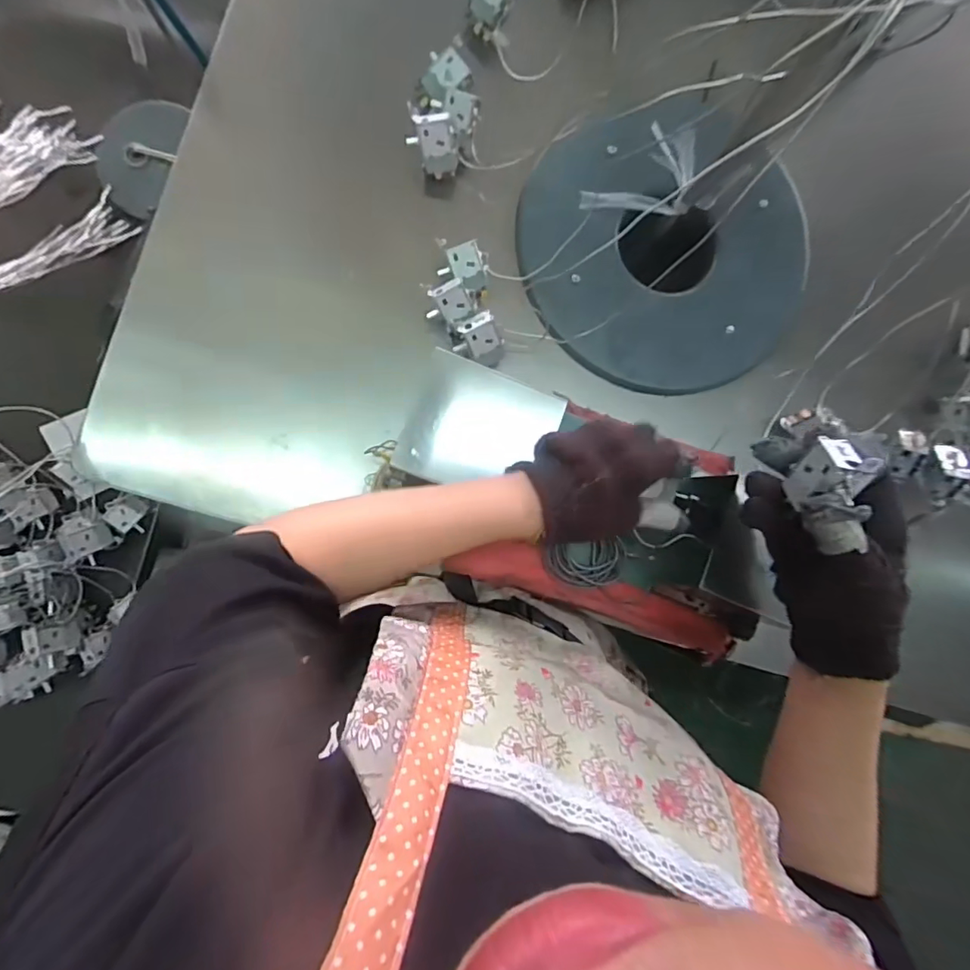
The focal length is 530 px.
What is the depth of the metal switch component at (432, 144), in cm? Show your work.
Edge pixels: (435, 111), (435, 180)
True span ≈ 6.8 cm
Apparent span = 180 - 111 = 69 px
Depth = focal length · true span / apparent span = 530 · 6.8 / 69 = 52.2 cm
